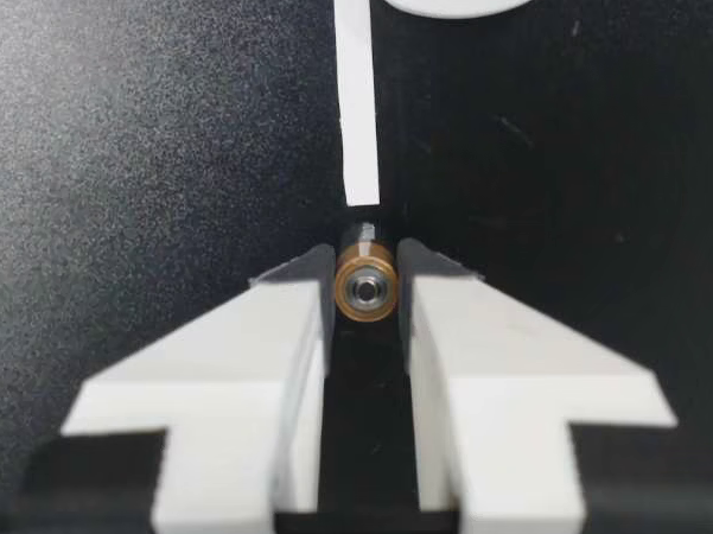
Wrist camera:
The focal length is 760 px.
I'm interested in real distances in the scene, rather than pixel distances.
Say how far pixel (177, 37) is from pixel (14, 369). My estimate is 10.1cm.
How far away does pixel (362, 10) sit from the point where this was shot? 18.6cm, roughly.
In three-dimensional space, how far apart are pixel (362, 10) and pixel (485, 180)? It comes to 5.3cm.
